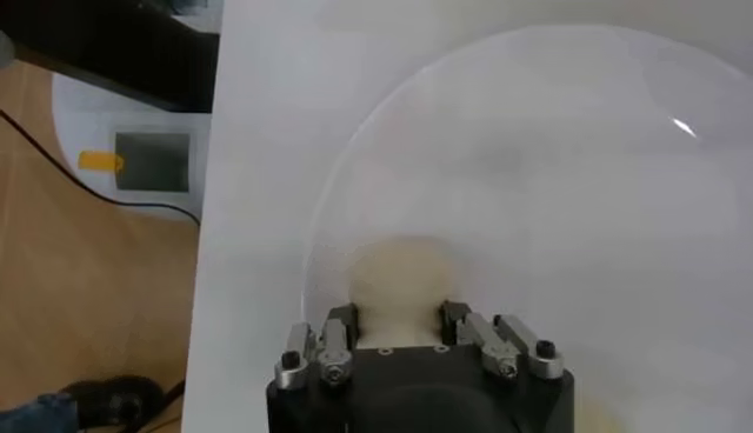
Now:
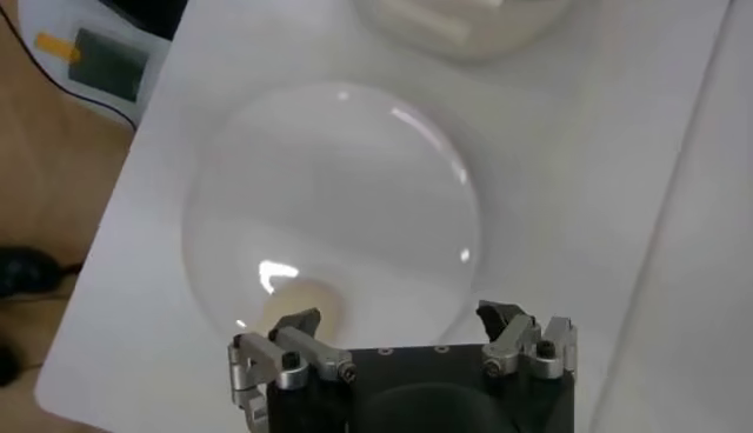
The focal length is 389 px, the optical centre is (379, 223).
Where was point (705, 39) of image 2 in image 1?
out of view
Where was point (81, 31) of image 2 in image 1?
[118, 135]
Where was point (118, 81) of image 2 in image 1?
[166, 176]
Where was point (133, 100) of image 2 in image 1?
[186, 190]
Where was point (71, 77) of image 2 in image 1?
[119, 187]
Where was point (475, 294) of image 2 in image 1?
out of view
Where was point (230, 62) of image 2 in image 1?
[310, 73]
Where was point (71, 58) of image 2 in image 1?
[115, 167]
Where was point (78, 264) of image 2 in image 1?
[181, 382]
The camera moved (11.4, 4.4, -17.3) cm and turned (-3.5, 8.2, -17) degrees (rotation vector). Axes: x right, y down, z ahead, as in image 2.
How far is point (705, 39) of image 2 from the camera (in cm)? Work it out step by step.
Match in image 1: out of view, so can't triangulate
Depth by eye ≈ 47.0 cm
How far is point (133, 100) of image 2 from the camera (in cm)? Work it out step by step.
Match in image 1: (186, 190)
Lens distortion: small
Corrected for the turn = (186, 190) rotated by (3.5, -8.2, 17) degrees = (133, 93)
Shift in y = 93 - 100 = -7 px, too small to triangulate
Depth by eye ≈ 87.9 cm
